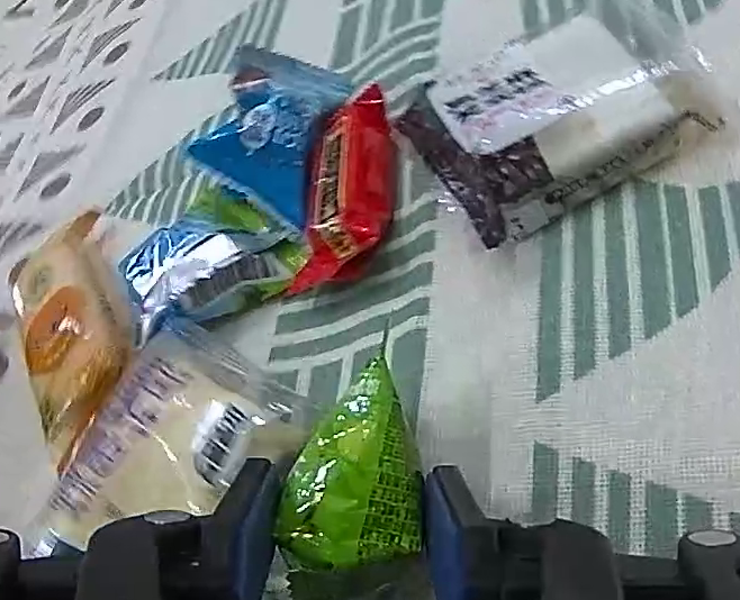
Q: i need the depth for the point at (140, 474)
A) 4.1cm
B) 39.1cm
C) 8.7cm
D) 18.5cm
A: D
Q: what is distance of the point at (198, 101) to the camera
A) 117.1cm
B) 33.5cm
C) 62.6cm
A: B
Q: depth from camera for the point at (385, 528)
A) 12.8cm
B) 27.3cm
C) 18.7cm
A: A
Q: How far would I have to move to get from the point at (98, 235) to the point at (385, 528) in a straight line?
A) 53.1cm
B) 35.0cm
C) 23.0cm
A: C
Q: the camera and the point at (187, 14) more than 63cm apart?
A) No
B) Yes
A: A
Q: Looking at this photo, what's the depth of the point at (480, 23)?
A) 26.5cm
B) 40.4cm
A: A
